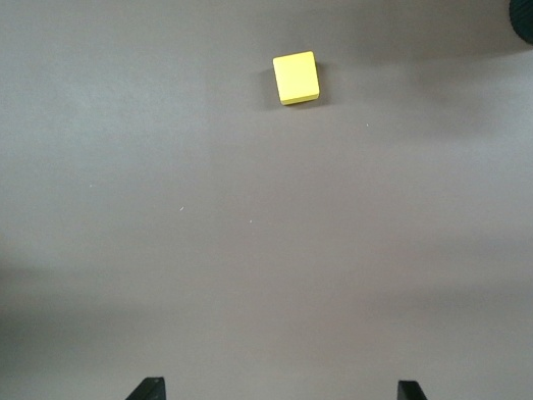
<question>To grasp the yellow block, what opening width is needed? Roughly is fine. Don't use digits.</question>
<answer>five centimetres</answer>
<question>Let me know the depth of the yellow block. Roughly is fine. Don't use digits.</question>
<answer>forty-eight centimetres</answer>
